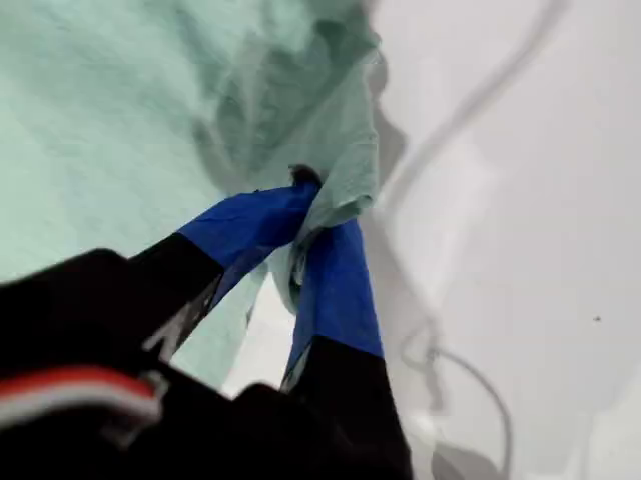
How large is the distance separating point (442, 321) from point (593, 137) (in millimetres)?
117

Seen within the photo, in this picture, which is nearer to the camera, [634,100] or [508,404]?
[634,100]

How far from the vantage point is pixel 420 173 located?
0.246 m

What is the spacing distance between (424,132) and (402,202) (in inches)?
1.46

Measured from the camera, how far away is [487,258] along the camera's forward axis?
251 millimetres

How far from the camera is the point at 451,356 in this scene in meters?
0.276

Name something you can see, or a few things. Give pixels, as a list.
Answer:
- thin cable (479,374)

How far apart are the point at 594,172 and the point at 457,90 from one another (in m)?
0.072

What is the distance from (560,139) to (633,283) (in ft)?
0.256

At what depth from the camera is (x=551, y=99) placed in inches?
8.59

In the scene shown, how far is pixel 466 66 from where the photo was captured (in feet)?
0.731

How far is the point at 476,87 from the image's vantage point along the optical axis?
8.85 inches

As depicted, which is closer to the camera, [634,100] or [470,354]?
[634,100]

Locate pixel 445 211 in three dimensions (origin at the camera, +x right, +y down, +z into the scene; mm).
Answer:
(65, -15, 249)

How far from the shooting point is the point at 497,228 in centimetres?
24.4

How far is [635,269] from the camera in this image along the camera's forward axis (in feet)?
0.760

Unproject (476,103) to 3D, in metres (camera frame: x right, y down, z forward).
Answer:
(0.073, -0.063, 0.227)
